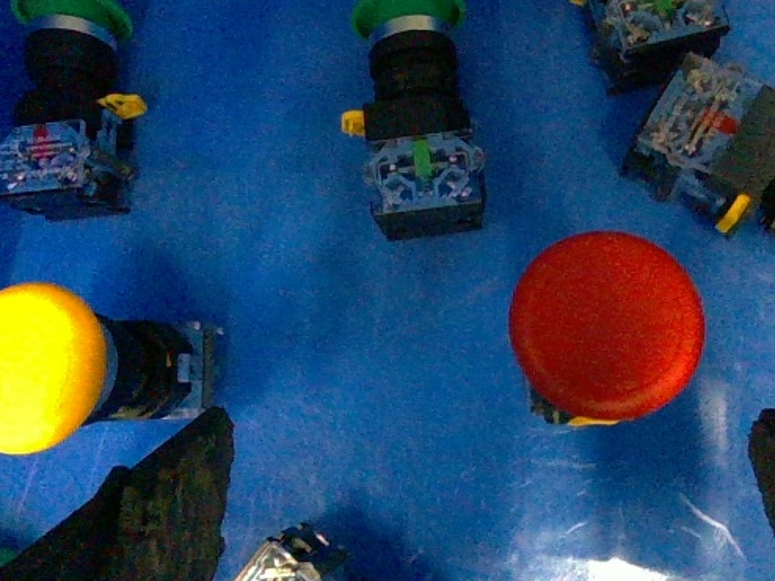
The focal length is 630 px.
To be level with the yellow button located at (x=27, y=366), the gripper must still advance 27 millimeters.
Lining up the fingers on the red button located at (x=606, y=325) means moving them 25 millimeters right and 5 millimeters up.
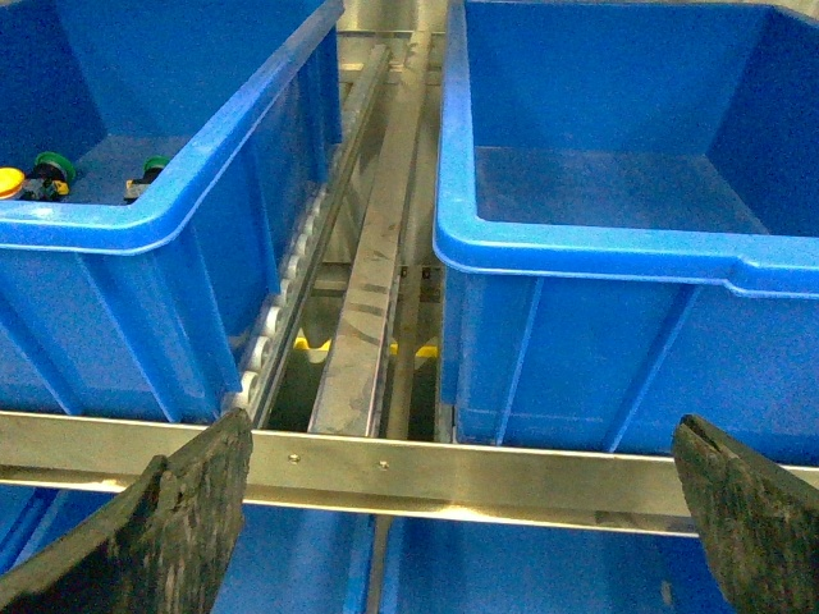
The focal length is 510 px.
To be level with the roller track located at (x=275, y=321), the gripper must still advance 258 millimeters.
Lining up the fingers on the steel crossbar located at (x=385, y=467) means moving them 23 millimeters left and 157 millimeters down.
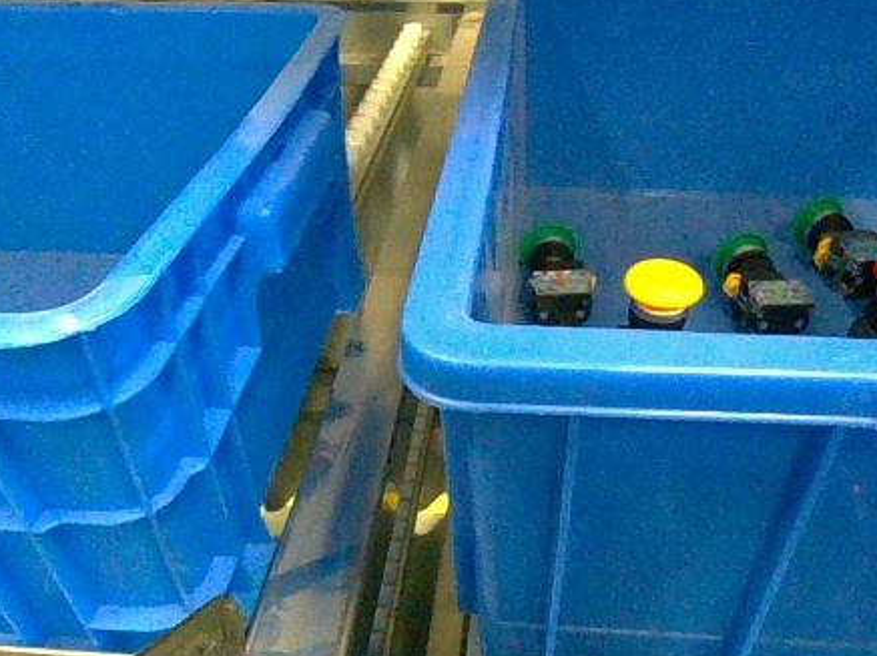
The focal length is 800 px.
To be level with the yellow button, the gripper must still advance 339 millimeters.
